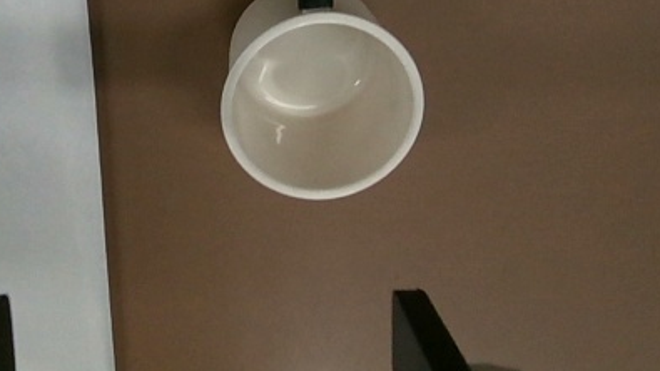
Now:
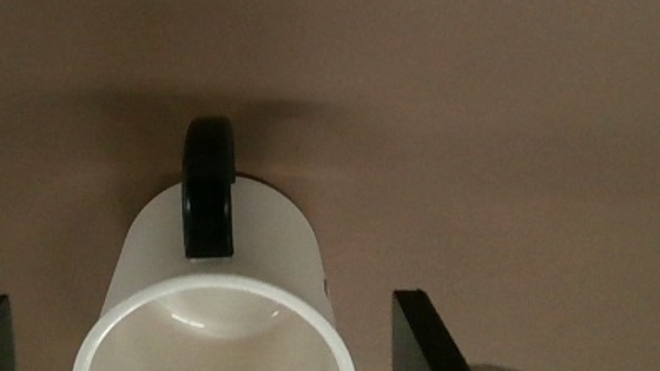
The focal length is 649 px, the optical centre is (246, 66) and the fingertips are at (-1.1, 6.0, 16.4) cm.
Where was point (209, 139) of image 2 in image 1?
out of view
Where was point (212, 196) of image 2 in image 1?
out of view
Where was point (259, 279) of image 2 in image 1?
[356, 17]
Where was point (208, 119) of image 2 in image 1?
out of view
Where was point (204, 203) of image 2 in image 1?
out of view
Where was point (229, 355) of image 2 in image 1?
[315, 123]
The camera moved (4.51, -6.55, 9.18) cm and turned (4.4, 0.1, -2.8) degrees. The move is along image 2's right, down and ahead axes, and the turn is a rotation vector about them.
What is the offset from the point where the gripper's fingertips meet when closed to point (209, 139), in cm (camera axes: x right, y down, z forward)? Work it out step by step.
Match in image 1: out of view, so can't triangulate
Estimated depth ~ 22.9 cm
Right of the camera = (x - centre x) * depth / focal length = (209 - 246) * 22.9 / 649 = -1.3 cm
Down from the camera = (y - centre y) * depth / focal length = (139 - 66) * 22.9 / 649 = 2.6 cm
From the fingertips = (right, down, depth) - fingertips = (-1.3, 2.6, 22.9) - (-1.1, 6.0, 16.4) = (-0.2, -3.4, 6.5) cm
Is that point where the fingertips would close? no
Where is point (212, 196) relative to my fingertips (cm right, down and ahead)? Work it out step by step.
Match in image 1: out of view, so can't triangulate
Estimated depth ~ 21.4 cm
Right of the camera = (x - centre x) * depth / focal length = (212 - 246) * 21.4 / 649 = -1.1 cm
Down from the camera = (y - centre y) * depth / focal length = (196 - 66) * 21.4 / 649 = 4.3 cm
From the fingertips = (right, down, depth) - fingertips = (-1.1, 4.3, 21.4) - (-1.1, 6.0, 16.4) = (0.0, -1.7, 5.0) cm
Is that point where the fingertips would close? no
